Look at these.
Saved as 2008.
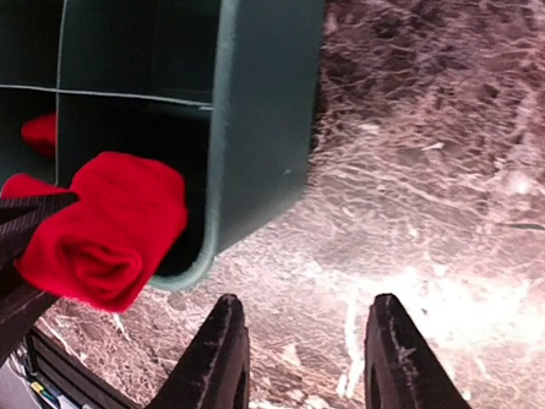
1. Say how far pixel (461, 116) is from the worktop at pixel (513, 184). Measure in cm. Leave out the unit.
3.6
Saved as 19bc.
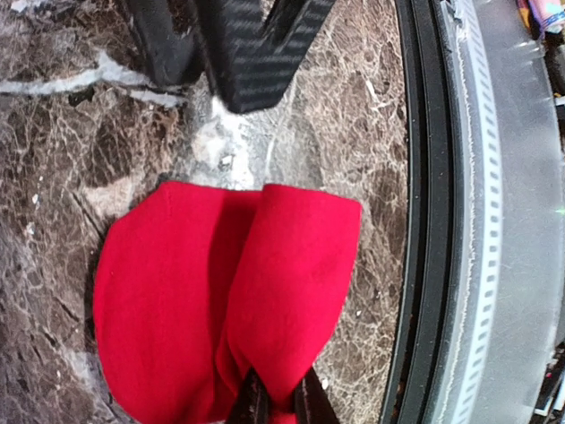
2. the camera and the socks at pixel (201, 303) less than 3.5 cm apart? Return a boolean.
false
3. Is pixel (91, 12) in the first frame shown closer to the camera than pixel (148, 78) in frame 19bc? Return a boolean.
false
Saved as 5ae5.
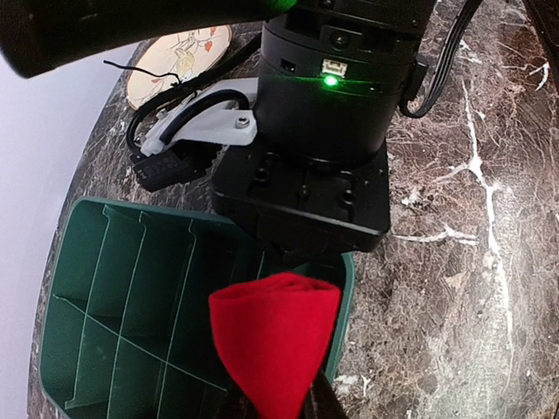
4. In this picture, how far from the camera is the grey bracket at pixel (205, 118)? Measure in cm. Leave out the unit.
12.1
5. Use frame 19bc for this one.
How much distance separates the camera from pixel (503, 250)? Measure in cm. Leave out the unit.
20.0
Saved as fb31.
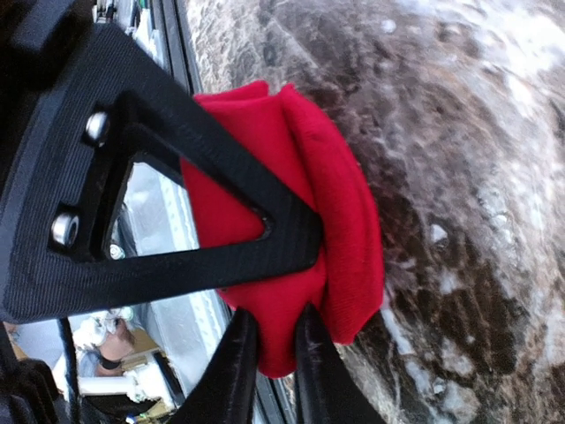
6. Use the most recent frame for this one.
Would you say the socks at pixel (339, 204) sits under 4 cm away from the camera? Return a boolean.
false
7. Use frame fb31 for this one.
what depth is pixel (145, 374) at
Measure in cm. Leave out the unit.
78.2
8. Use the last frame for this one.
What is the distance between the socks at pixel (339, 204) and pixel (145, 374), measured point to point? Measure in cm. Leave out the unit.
96.0
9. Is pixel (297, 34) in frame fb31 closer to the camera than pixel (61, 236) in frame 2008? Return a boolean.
true
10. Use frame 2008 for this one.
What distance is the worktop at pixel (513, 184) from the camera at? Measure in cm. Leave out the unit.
15.3
